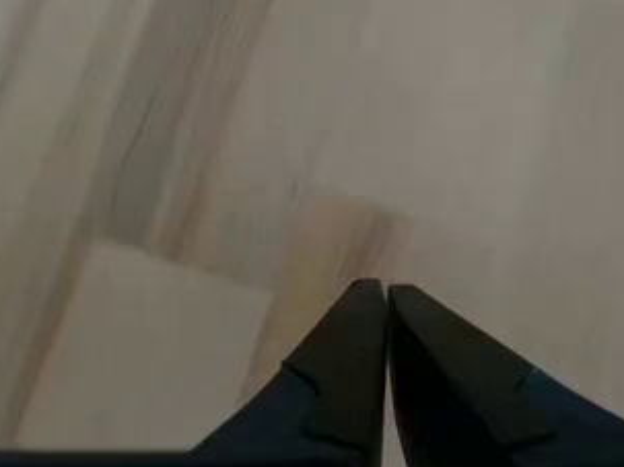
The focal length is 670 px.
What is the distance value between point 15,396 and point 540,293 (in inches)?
4.70

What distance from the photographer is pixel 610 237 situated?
0.157 metres

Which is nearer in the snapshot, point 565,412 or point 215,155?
point 565,412

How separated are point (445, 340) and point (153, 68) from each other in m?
0.098

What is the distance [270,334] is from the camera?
15.0 cm

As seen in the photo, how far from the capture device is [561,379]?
15.6 cm

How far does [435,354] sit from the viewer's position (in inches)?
3.07

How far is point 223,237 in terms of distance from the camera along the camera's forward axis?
15.0cm

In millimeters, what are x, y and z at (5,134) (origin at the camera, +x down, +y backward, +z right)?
(-22, -146, -67)

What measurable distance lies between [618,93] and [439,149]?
47 millimetres

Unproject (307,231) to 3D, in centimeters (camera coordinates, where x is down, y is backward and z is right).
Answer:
(-0.1, -15.1, -0.1)

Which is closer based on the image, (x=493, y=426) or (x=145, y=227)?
(x=493, y=426)

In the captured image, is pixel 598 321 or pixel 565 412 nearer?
pixel 565 412

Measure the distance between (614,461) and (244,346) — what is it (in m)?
0.115

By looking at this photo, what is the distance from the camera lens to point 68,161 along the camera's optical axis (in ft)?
0.482

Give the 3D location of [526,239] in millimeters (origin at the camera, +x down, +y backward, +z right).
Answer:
(1, -156, 50)

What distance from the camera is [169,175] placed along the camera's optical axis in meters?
0.149

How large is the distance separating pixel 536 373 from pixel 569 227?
0.092m

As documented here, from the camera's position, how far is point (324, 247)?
0.497ft

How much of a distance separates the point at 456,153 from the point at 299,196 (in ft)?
0.124

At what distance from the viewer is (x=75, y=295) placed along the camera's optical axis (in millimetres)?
147
